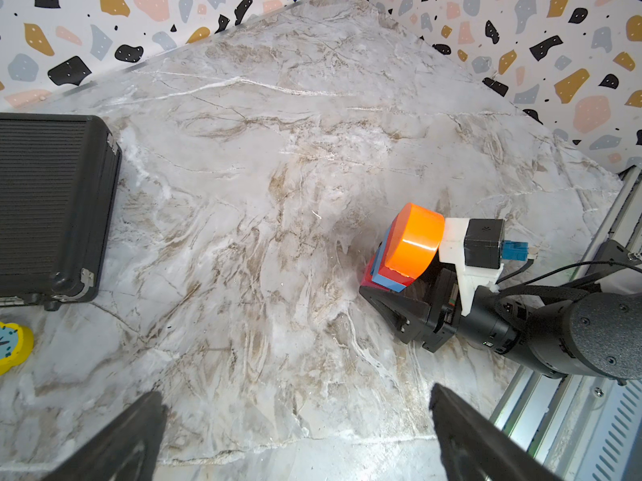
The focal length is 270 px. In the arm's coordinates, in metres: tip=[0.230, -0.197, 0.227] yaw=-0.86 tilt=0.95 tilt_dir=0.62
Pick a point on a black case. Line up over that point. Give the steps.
Black case: at (17, 176)
Where the gripper would land: (273, 400)
Error right in the image ~ -0.280 m
Error up in the image ~ 0.200 m
Image right, in the arm's axes = (cos(yaw), sin(yaw)) = (cos(-0.86), sin(-0.86)) = (0.652, -0.758)
Image up, in the arm's axes = (-sin(yaw), cos(yaw)) = (0.758, 0.652)
Move = error right * image right + error up * image up = -0.280 * (0.652, -0.758) + 0.200 * (0.758, 0.652) = (-0.031, 0.343) m
New position = tip + move = (0.230, -0.197) + (-0.031, 0.343) = (0.199, 0.146) m
Distance to move = sqrt((-0.031)**2 + 0.343**2) = 0.344 m
Lined up before moving (within 0.02 m)? 0.344 >= 0.02, so no
